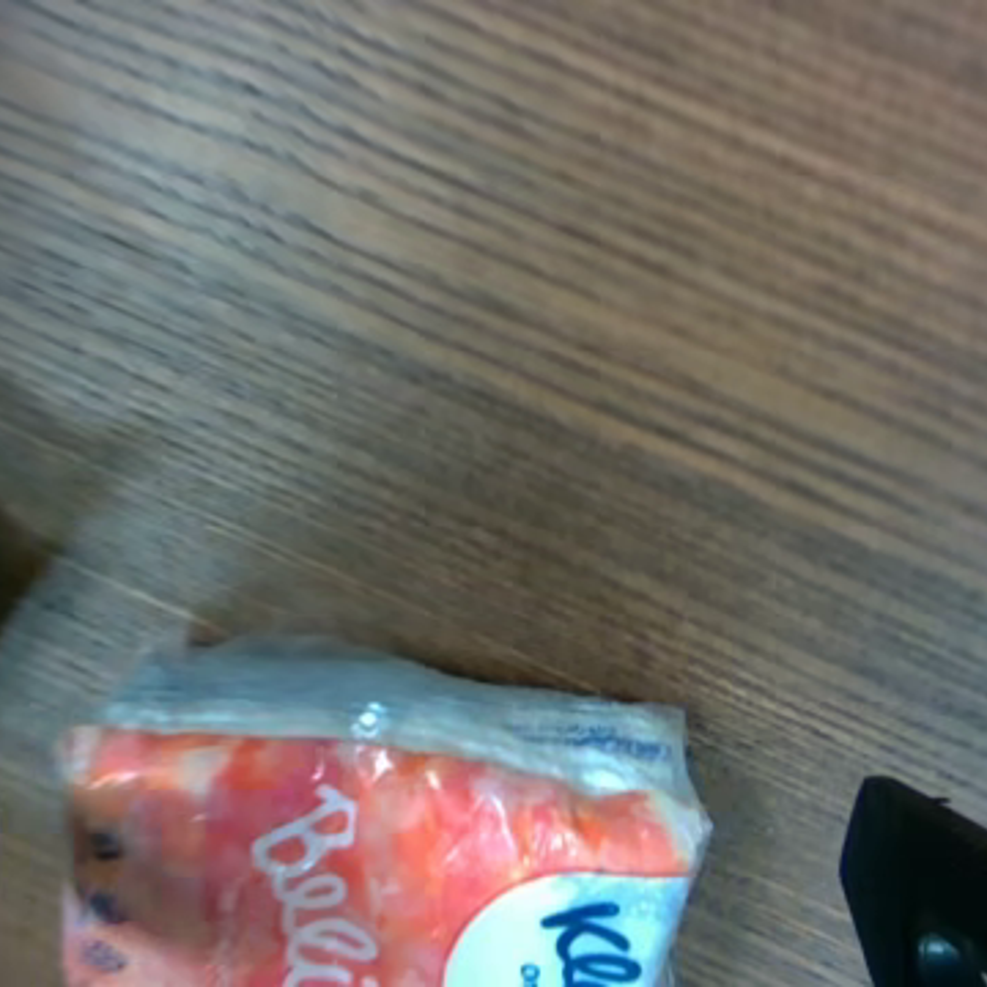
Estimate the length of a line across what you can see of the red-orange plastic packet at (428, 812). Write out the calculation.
True span ≈ 7.0 cm
Endpoints: (72, 812), (703, 812)
Span in the image = 703 − 72 = 631 px
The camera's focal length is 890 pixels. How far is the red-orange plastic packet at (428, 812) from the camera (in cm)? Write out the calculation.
Distance = focal length × true span ÷ span in the image = 890 × 7.0 ÷ 631 = 9.9 cm
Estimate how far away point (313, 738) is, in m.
0.10
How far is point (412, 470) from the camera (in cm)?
12.1
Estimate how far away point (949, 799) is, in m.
0.12
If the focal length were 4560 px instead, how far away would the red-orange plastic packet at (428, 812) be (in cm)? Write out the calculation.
Distance = focal length × true span ÷ span in the image = 4560 × 7.0 ÷ 631 = 50.6 cm
